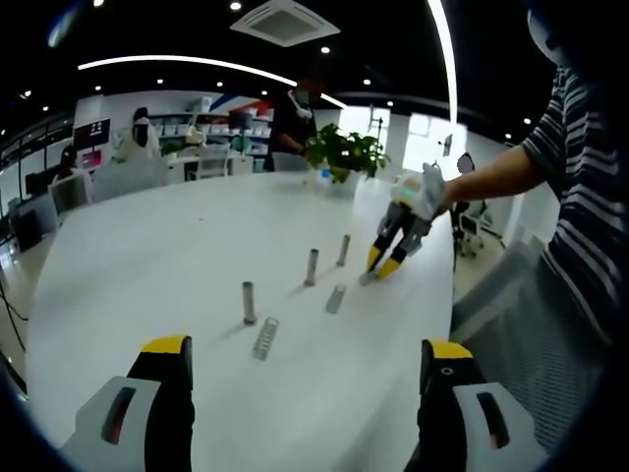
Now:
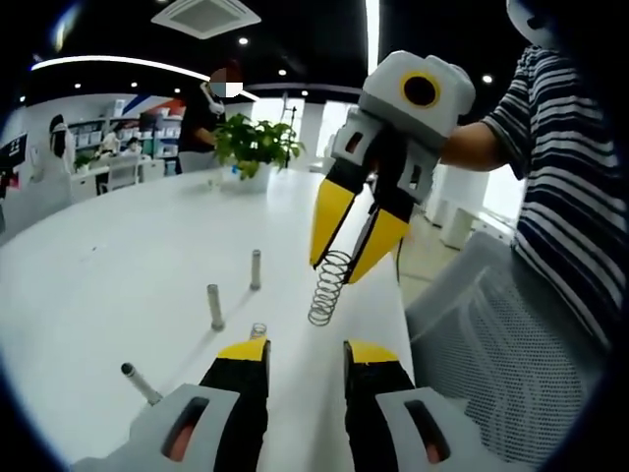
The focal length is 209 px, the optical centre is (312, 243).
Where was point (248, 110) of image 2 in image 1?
[336, 117]
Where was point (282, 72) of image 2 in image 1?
[367, 81]
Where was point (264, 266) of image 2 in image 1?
[349, 251]
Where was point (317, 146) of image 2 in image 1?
[404, 158]
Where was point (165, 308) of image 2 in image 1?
[268, 265]
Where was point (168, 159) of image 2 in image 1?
[257, 157]
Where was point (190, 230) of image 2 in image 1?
[288, 217]
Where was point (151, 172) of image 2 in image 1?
[241, 167]
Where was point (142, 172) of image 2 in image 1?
[232, 166]
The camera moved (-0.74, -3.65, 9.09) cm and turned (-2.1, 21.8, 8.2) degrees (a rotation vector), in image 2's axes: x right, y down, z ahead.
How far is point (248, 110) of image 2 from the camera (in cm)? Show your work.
Same point in image 1: (336, 117)
Lens distortion: too large to triangulate
Depth ≈ 457.4 cm
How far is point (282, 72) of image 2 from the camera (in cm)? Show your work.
Same point in image 1: (367, 81)
Lens distortion: too large to triangulate
Depth ≈ 339.5 cm
